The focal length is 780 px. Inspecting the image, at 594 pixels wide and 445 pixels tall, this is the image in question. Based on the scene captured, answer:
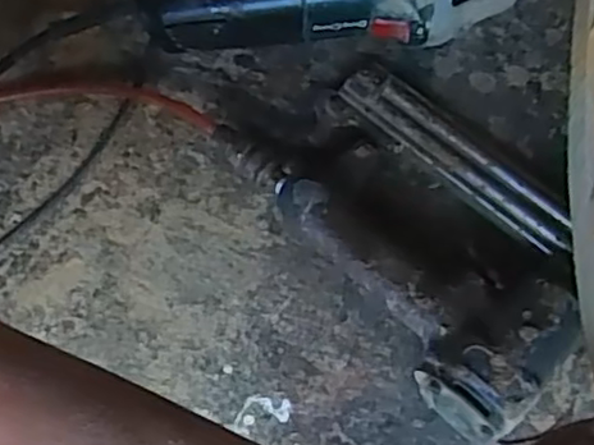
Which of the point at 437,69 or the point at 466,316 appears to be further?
the point at 437,69

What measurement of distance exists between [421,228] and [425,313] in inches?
2.45

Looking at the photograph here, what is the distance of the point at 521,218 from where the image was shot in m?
0.492

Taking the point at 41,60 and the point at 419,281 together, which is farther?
the point at 41,60

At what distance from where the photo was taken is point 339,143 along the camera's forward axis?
525 millimetres

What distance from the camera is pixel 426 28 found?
1.713 feet

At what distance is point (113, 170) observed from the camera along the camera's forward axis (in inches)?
20.89

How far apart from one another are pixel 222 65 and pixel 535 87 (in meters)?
0.223

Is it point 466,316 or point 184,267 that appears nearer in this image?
point 466,316

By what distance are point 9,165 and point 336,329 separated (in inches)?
9.78

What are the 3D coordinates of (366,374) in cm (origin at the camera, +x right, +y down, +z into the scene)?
(4.3, 9.3, 48.2)

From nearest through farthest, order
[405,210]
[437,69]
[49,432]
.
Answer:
1. [49,432]
2. [405,210]
3. [437,69]

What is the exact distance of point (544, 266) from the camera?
47.1 centimetres

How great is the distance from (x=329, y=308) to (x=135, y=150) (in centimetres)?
17.2

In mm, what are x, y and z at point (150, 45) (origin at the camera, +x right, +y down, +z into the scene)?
(-105, -127, 561)

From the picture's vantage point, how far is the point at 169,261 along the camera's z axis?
1.668 ft

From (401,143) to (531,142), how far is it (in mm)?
94

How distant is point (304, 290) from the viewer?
50.1 cm

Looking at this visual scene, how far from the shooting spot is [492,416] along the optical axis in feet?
1.378

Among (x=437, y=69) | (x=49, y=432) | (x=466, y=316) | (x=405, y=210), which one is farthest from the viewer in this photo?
(x=437, y=69)

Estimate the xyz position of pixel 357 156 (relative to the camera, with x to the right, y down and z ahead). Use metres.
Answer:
(0.039, -0.043, 0.505)

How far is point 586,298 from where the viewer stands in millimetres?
331

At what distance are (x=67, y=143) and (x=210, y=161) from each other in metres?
0.100
